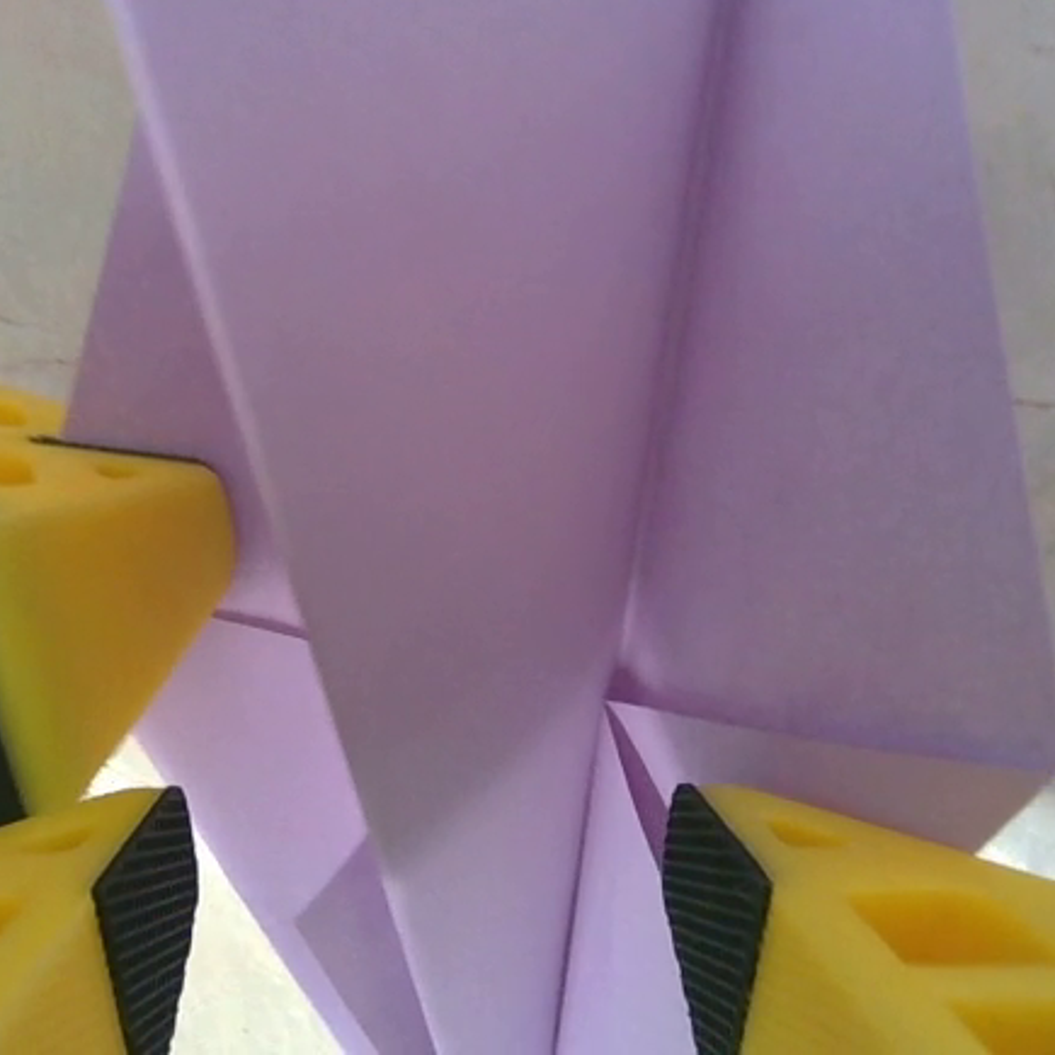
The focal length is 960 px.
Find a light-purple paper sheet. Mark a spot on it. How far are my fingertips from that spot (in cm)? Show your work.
Where the fingertips would meet: pixel (428, 835), depth ≈ 9.3 cm
Light-purple paper sheet: pixel (551, 280), depth ≈ 10.0 cm
Forward = object depth - fingertip depth = 10.0 - 9.3 = 0.7 cm
Right of the fingertips ≈ 1.3 cm
Down from the fingertips ≈ -5.6 cm
Distance = sqrt(forward^2 + right^2 + down^2) = sqrt(0.7^2 + 1.3^2 + (-5.6)^2) = 5.8 cm
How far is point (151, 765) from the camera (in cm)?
16.4
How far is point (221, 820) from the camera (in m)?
0.145
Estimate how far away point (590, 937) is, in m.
0.132
